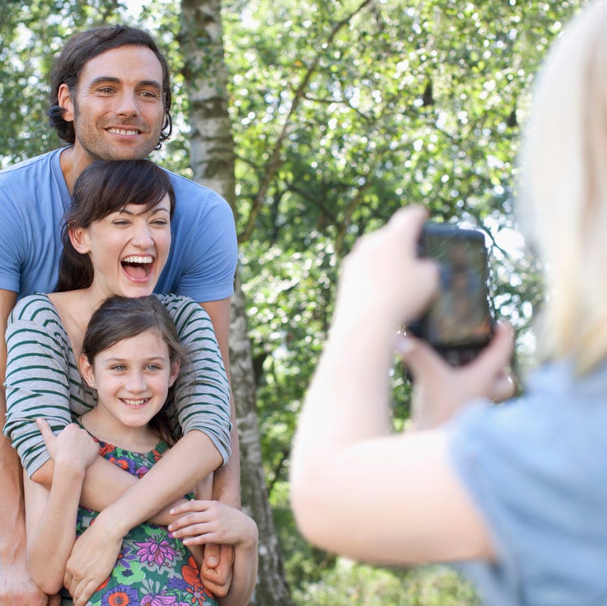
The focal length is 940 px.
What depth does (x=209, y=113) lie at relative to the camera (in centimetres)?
606

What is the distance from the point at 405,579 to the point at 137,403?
9523 mm

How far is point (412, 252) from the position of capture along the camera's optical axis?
1.09 metres

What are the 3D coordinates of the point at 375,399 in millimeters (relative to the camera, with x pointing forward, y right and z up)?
(1038, 79, -106)

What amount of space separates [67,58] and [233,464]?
4.70 ft

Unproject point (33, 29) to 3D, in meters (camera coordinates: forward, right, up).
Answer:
(7.04, -2.03, 2.06)

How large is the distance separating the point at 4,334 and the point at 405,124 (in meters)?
6.75

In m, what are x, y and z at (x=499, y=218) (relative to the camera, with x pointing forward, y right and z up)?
(9.85, 2.05, 0.88)

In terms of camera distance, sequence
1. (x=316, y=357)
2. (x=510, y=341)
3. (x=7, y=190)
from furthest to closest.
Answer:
(x=316, y=357)
(x=7, y=190)
(x=510, y=341)

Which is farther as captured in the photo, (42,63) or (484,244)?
(42,63)

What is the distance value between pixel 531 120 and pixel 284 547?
1129 cm

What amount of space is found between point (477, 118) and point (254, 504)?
4.72m

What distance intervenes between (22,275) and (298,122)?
21.8 feet

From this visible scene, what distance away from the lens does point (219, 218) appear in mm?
2790

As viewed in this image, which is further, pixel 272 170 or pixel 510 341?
pixel 272 170

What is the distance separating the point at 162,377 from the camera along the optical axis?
7.72 ft

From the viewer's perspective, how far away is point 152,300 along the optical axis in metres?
2.44

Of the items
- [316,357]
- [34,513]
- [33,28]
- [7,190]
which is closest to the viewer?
[34,513]

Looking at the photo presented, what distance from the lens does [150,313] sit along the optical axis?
2379mm

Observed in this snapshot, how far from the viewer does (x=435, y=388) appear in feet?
3.84

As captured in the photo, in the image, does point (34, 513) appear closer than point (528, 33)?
Yes

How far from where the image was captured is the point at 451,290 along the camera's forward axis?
116cm

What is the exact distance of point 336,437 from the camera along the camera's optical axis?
3.35 feet
